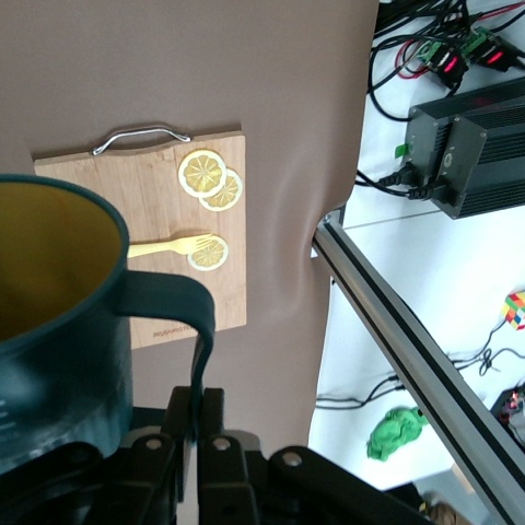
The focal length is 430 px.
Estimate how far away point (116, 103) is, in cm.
45.1
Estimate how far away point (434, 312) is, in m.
0.868
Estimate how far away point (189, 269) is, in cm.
59.9
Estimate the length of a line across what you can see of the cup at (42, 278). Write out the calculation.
True size ≈ 8.6 cm
Endpoints: (42, 177), (42, 453)
Size in the image = 453 - 177 = 276 px
